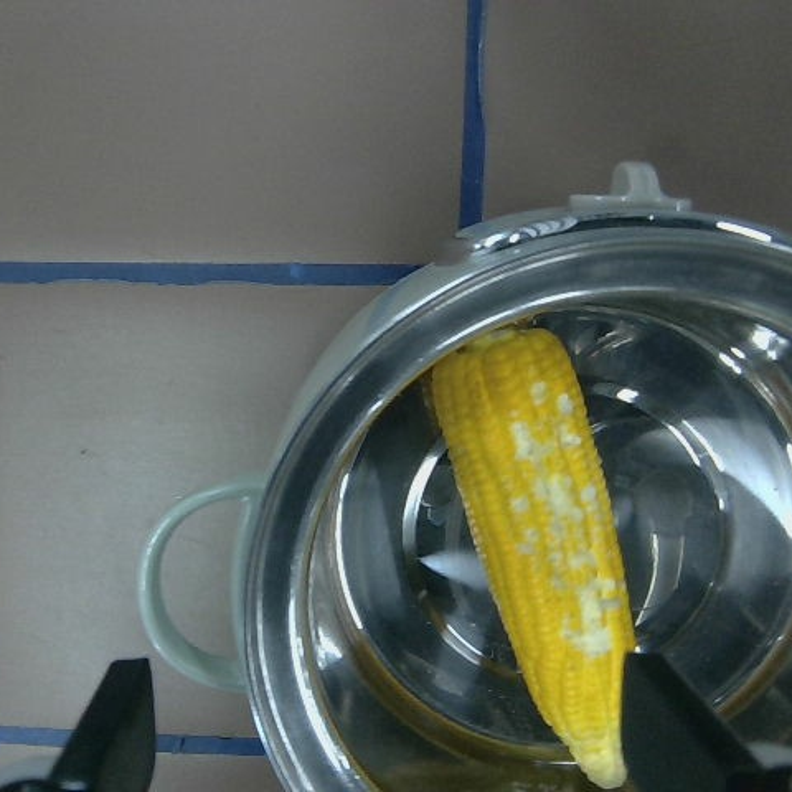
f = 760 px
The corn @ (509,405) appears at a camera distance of 0.264 m.
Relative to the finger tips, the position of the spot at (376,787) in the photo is lower.
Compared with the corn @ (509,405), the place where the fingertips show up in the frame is lower.
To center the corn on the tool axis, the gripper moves 0.052 m to the right and 0.044 m up.
